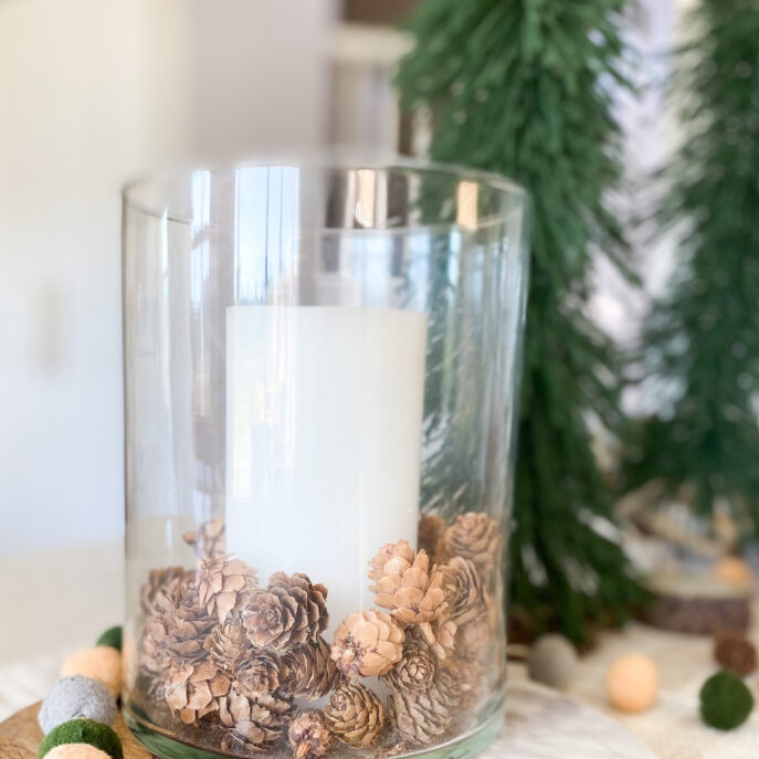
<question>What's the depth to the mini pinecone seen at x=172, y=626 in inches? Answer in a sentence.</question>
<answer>It's roughly 19.1 inches from the lens.</answer>
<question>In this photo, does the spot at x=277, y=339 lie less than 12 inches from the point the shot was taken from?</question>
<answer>no</answer>
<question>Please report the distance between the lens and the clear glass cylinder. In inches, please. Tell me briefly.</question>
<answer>Somewhere near 18.8 inches.</answer>
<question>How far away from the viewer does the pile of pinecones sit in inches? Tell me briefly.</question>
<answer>18.1 inches.</answer>
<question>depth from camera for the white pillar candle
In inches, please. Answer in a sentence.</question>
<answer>I'd say 18.7 inches.</answer>
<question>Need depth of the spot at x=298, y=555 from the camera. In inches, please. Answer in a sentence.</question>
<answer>I'd say 18.8 inches.</answer>
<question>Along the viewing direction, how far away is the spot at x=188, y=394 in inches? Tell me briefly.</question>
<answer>19.9 inches.</answer>
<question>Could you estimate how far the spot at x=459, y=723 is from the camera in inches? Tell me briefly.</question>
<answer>Roughly 19.5 inches.</answer>
